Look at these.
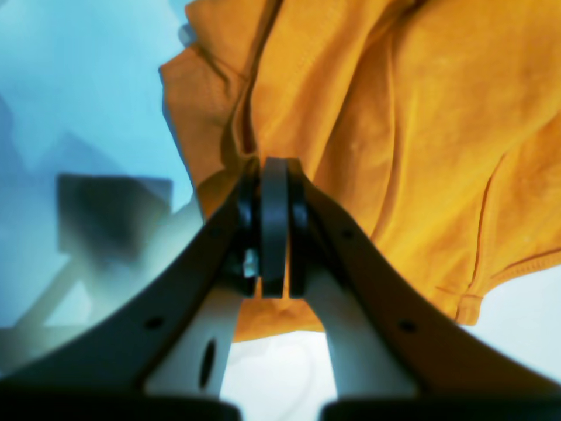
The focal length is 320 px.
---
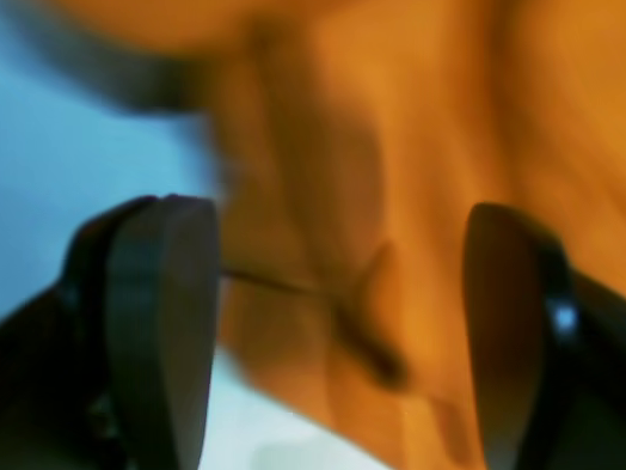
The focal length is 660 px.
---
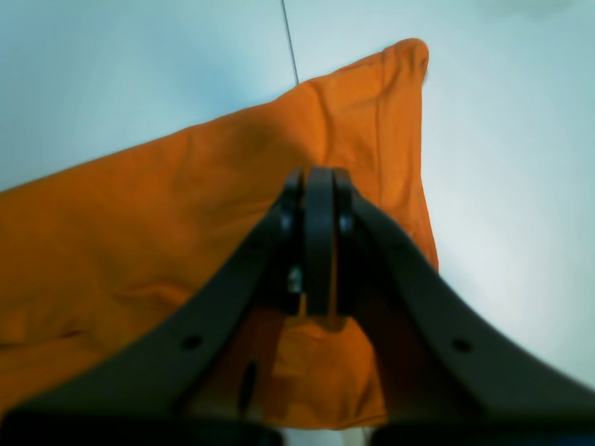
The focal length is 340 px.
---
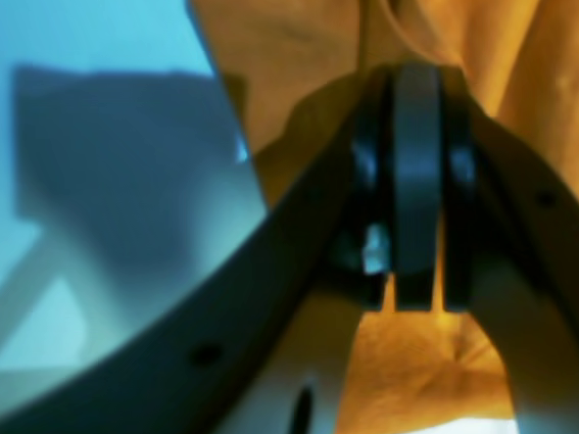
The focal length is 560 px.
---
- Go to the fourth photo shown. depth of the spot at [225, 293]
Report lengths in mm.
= 71
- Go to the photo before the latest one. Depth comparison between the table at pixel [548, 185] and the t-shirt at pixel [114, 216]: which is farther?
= t-shirt
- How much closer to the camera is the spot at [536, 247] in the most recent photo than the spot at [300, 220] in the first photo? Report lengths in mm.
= 23
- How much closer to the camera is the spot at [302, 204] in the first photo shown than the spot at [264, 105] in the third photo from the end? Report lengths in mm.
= 88
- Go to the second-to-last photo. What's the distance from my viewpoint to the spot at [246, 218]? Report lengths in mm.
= 214
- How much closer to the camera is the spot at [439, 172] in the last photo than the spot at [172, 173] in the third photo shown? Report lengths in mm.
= 133
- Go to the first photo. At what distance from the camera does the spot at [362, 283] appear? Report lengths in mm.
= 67
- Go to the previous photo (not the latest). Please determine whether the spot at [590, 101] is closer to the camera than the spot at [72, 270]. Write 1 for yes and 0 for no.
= 1
